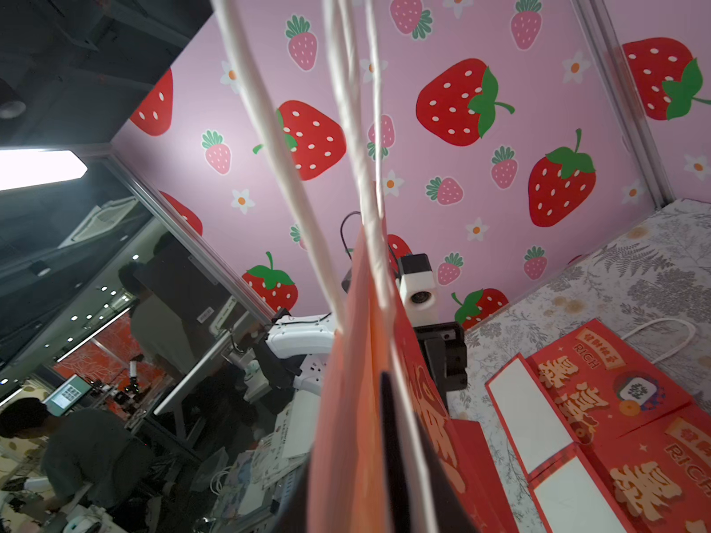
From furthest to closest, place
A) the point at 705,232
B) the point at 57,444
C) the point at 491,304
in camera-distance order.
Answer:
the point at 57,444
the point at 491,304
the point at 705,232

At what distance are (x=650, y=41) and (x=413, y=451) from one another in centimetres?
83.9

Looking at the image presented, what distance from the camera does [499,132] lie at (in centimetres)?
69.1

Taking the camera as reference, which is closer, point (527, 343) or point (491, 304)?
point (527, 343)

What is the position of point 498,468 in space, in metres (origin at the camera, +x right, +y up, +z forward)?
(0.260, -0.339, 0.532)

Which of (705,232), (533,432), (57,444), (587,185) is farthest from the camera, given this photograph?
(57,444)

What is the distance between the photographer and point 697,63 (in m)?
0.487

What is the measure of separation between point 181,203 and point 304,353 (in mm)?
519

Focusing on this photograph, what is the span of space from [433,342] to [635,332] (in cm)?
50.9

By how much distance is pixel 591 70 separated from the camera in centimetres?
63.4

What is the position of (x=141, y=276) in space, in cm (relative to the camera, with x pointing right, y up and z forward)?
(-60.0, -2.4, 87.2)

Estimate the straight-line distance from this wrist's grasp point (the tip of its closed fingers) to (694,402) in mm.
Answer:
591

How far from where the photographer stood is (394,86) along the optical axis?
67.0cm

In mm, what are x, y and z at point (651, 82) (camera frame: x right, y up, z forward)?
(610, 352, 577)

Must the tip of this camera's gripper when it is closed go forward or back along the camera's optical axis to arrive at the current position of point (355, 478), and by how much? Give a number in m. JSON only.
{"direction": "back", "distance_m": 0.026}

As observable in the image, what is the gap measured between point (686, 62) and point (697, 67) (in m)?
0.020

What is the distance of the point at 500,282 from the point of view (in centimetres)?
83.2

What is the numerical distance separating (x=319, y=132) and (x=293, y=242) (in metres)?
0.273

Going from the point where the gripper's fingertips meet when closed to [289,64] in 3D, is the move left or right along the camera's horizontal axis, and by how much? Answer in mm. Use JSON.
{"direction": "left", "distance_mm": 151}

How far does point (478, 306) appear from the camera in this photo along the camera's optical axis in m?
0.864

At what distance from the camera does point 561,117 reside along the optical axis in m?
0.672

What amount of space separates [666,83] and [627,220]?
0.317m

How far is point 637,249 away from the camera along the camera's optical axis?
2.126ft

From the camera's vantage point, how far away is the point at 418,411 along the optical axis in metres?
0.101

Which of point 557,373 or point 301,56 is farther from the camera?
point 301,56

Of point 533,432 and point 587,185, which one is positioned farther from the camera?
point 587,185

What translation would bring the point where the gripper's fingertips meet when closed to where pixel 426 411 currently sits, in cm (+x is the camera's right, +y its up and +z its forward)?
(2.4, -0.5, 2.4)
